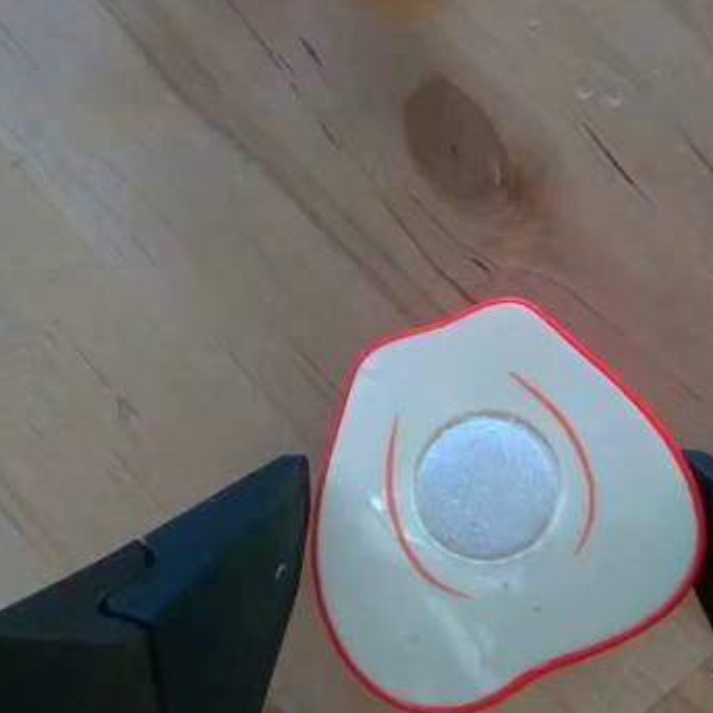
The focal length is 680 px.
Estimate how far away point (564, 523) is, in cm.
9.3
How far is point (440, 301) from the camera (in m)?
0.13
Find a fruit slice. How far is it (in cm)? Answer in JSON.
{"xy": [510, 537], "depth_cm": 9.4}
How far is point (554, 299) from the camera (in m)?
0.12
